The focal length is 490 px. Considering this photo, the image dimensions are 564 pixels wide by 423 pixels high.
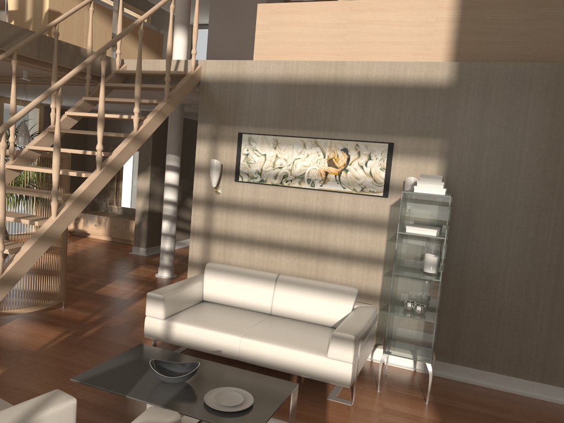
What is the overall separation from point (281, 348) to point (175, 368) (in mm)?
825

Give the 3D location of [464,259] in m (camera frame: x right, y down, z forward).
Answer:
(1.56, 0.41, 4.18)

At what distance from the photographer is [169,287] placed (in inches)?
167

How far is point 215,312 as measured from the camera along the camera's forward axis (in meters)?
4.22

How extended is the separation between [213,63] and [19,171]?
2.08 m

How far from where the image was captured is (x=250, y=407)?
113 inches

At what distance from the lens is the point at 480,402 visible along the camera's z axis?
385cm

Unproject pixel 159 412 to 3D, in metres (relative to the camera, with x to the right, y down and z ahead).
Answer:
(-0.55, 0.90, 2.20)

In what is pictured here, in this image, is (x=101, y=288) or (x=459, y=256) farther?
(x=101, y=288)

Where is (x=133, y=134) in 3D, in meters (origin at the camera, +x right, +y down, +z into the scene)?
(-1.27, -0.66, 4.16)

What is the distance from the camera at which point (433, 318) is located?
12.3ft

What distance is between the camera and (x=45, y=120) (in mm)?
8772

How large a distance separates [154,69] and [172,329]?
9.14ft

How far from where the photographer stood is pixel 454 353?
426cm

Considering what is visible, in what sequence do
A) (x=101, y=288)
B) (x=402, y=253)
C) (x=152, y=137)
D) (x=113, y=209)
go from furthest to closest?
1. (x=113, y=209)
2. (x=152, y=137)
3. (x=101, y=288)
4. (x=402, y=253)

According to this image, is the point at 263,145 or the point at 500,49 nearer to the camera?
the point at 500,49

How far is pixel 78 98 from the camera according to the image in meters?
7.07

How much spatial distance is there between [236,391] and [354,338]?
3.01ft

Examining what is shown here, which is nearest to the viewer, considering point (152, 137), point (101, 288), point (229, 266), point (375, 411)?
point (375, 411)

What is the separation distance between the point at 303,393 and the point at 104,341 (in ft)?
6.21

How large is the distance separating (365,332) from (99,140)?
2531mm

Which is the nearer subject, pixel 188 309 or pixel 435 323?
pixel 435 323

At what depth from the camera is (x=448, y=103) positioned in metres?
4.14
